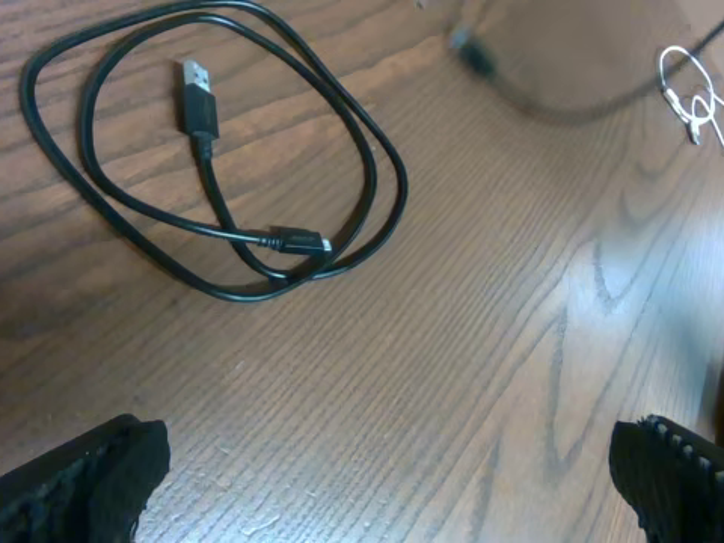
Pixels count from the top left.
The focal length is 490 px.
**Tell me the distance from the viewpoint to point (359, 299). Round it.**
10 inches

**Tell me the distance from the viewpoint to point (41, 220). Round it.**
7 inches

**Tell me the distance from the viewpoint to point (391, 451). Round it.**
9 inches

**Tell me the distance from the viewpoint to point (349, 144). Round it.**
11 inches

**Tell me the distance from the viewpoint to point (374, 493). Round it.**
8 inches

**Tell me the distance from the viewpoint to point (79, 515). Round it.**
3 inches

